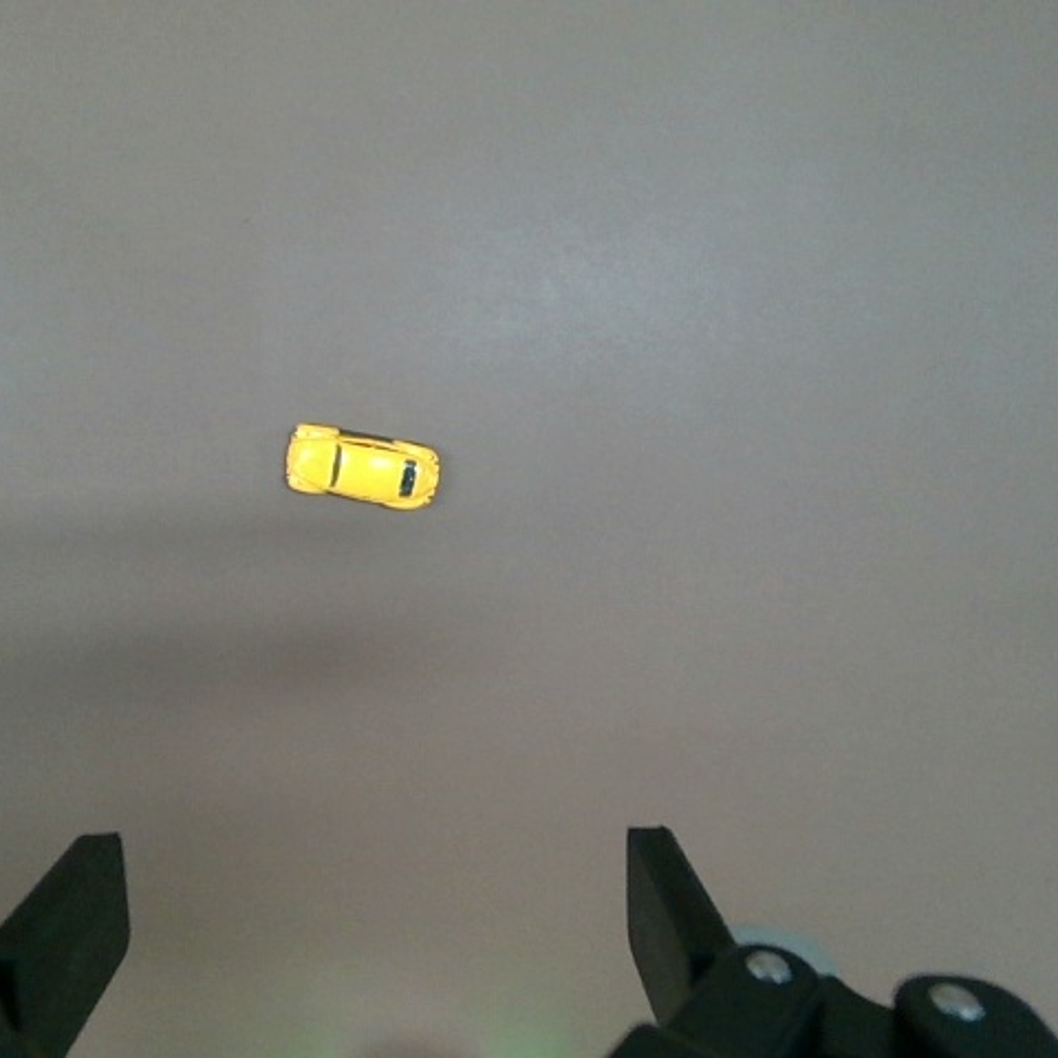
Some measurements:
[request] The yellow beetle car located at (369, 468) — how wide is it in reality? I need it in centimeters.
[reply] approx. 4.5cm
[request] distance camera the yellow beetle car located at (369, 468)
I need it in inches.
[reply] approx. 22.6in
